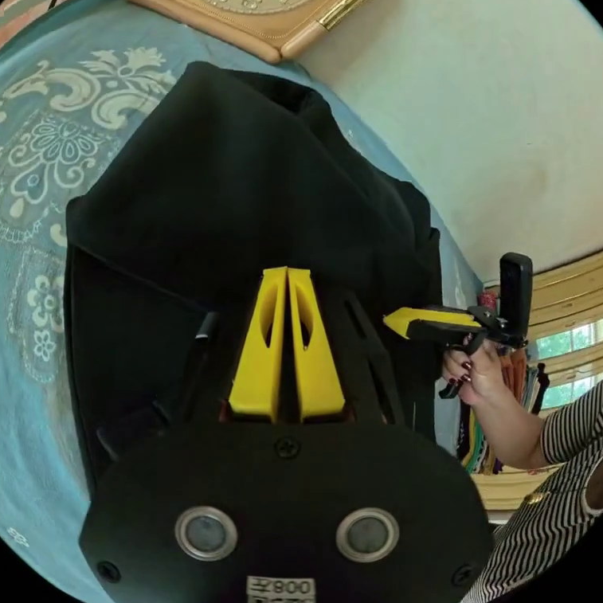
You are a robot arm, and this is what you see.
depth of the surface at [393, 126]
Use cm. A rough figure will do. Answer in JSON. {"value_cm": 47}
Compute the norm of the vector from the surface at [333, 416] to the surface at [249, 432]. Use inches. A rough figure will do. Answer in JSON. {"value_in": 1}
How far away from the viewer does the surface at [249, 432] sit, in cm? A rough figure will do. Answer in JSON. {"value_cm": 5}
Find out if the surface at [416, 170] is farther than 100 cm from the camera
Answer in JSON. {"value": false}
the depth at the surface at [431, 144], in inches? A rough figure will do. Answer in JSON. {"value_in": 20}
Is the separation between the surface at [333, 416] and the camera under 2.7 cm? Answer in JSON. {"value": false}
